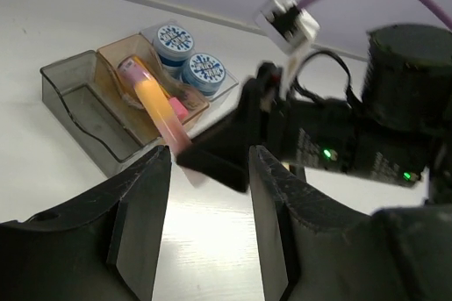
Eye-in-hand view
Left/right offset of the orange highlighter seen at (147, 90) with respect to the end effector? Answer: Approximately 6.2 cm left.
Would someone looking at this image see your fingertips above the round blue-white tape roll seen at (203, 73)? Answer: No.
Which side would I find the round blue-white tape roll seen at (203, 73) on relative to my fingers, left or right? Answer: left
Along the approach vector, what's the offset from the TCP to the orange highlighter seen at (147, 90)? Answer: It's 13.7 cm.
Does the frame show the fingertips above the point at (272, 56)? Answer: No.
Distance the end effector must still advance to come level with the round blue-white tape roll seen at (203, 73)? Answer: Around 29.5 cm forward.
